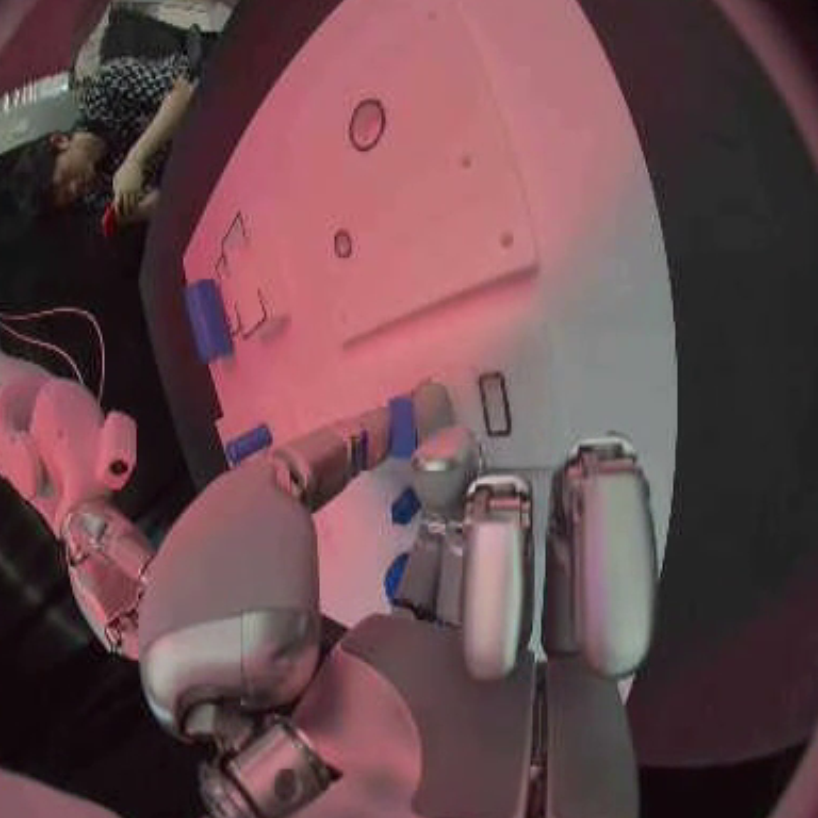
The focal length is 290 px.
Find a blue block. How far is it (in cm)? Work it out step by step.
Position in the image: (205, 305)
Opposite edges: (198, 281), (217, 356)
Size in pixels = sqrt((217 - 198)^2 + (356 - 281)^2) = 77 px
True size: about 6.1 cm
Distance from the camera = focal length * true size / size in pixels = 290 * 6.1 / 77 = 23.0 cm
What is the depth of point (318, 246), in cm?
14.9
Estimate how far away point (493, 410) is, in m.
0.12
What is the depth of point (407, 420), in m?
0.13
